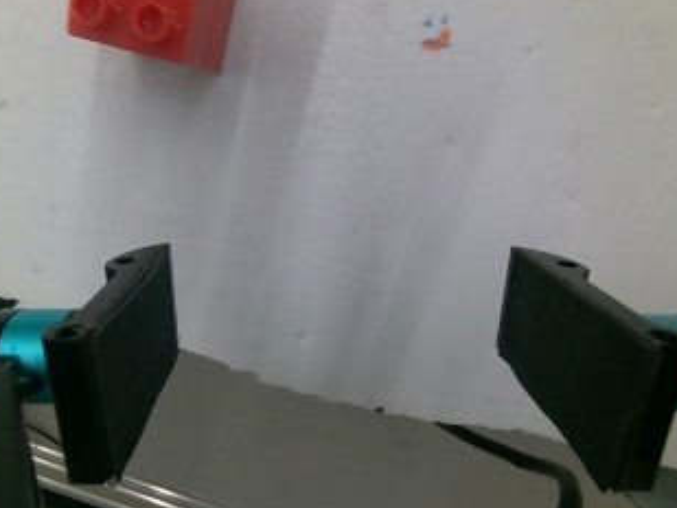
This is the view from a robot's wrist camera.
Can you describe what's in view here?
Two black gripper jaws with teal parts behind them are spread open over a white, slightly dented surface. Part of a red toy brick shows at the top left, and there is a small orange and blue mark near the top. Below the white surface's rough edge there is a grey area with a black cable.
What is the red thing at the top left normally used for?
It is a toy building brick, normally snapped together with others to build things.
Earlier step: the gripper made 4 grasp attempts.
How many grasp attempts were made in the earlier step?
4 attempts
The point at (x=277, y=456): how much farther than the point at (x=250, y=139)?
~3.2 cm
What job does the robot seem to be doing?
Probably picking up a toy brick
